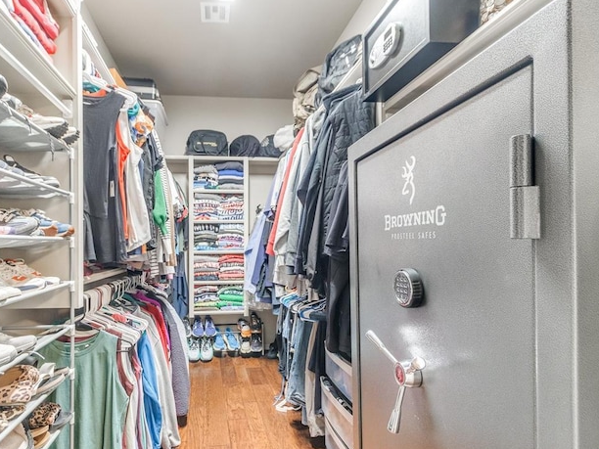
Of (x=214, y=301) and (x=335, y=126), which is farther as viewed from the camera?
(x=214, y=301)

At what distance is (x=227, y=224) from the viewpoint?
376 centimetres

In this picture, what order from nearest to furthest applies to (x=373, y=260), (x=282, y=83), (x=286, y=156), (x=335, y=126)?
1. (x=373, y=260)
2. (x=335, y=126)
3. (x=286, y=156)
4. (x=282, y=83)

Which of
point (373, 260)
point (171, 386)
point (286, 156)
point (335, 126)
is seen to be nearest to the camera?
point (373, 260)

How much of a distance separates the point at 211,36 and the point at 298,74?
92 cm

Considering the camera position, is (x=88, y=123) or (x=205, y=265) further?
(x=205, y=265)

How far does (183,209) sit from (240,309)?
46.4 inches

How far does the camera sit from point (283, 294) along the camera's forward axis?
8.38ft

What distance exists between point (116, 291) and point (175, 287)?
1488 millimetres

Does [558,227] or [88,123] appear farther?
[88,123]

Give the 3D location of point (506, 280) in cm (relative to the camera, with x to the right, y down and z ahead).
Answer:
(25, 7, 46)

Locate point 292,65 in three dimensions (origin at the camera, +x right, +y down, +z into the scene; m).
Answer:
(-0.06, -1.32, 3.16)

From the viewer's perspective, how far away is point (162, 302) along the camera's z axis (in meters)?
2.45

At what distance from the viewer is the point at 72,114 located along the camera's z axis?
54.9 inches

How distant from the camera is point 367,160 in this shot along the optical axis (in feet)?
2.94

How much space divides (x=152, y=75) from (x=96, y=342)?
253 cm

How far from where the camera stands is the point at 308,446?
2037 millimetres

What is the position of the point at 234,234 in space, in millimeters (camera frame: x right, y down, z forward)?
(-640, 96, 3748)

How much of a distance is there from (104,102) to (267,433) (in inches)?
74.7

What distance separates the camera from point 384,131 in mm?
788

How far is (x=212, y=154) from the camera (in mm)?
3648

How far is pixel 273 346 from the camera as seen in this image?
367cm

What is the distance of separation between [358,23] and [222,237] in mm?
2234
